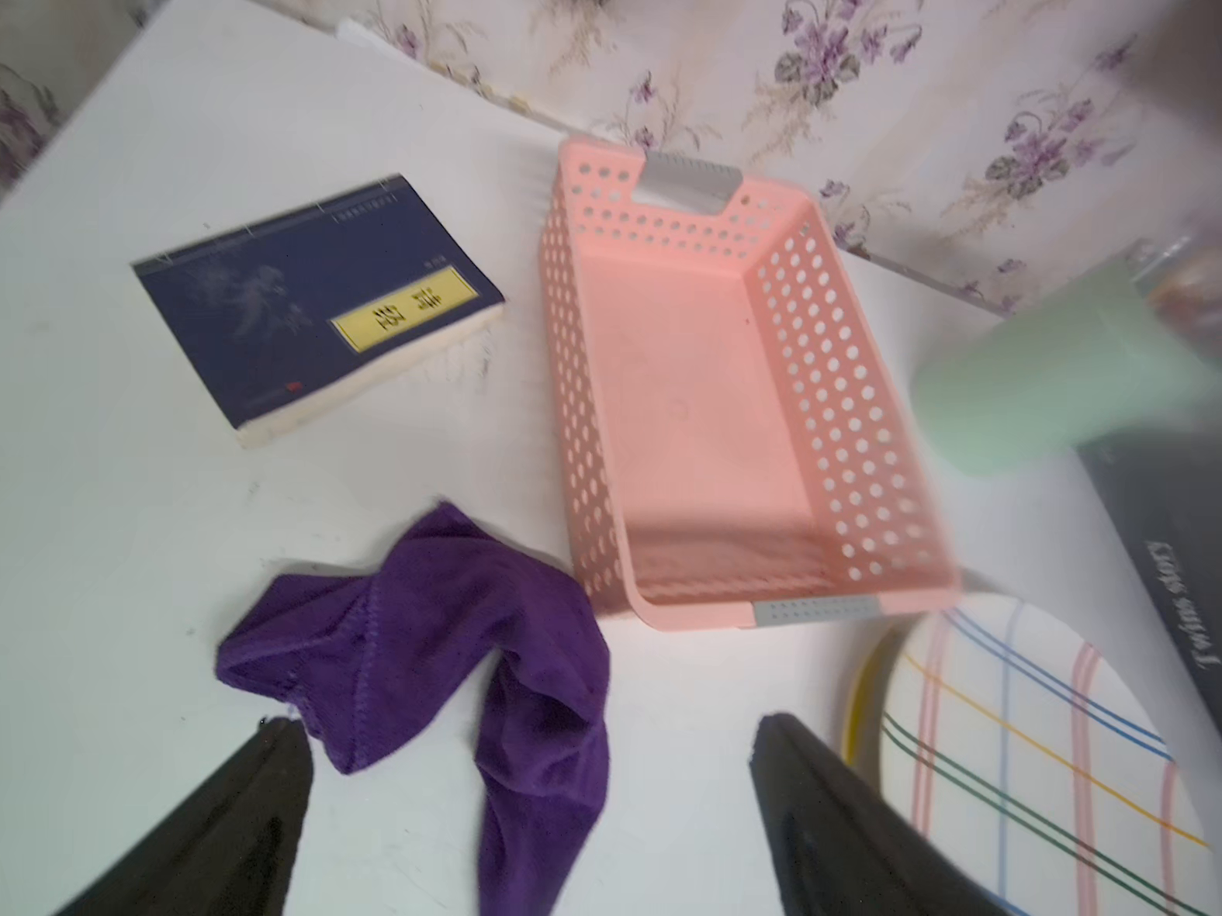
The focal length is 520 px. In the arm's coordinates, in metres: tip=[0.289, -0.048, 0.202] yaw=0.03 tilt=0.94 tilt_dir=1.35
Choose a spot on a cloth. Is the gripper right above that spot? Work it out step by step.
Cloth: at (446, 655)
Where the gripper would land: (420, 715)
Gap right in the picture: about 0.009 m
Gap up in the picture: about 0.026 m
Picture right, in the arm's axes = (cos(yaw), sin(yaw)) = (cos(0.03), sin(0.03)) = (1.000, 0.030)
Picture up, in the arm's axes = (-sin(yaw), cos(yaw)) = (-0.030, 1.000)
Move = gap right * picture right + gap up * picture up = 0.009 * (1.000, 0.030) + 0.026 * (-0.030, 1.000) = (0.008, 0.026) m
New position = tip + move = (0.289, -0.048) + (0.008, 0.026) = (0.297, -0.022) m
Length of the move = sqrt(0.008^2 + 0.026^2) = 0.027 m
Lined up (within 0.02 m)? 0.027 >= 0.02, so no
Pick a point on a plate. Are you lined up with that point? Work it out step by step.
Plate: at (1009, 750)
Where the gripper would land: (420, 715)
Gap right in the picture: about 0.353 m
Gap up in the picture: about -0.023 m
Picture right, in the arm's axes = (cos(yaw), sin(yaw)) = (cos(0.03), sin(0.03)) = (1.000, 0.030)
Picture up, in the arm's axes = (-sin(yaw), cos(yaw)) = (-0.030, 1.000)
Move = gap right * picture right + gap up * picture up = 0.353 * (1.000, 0.030) + (-0.023) * (-0.030, 1.000) = (0.354, -0.012) m
New position = tip + move = (0.289, -0.048) + (0.354, -0.012) = (0.643, -0.060) m
Length of the move = sqrt(0.354^2 + (-0.012)^2) = 0.354 m
Lined up (within 0.02 m)? 0.354 >= 0.02, so no
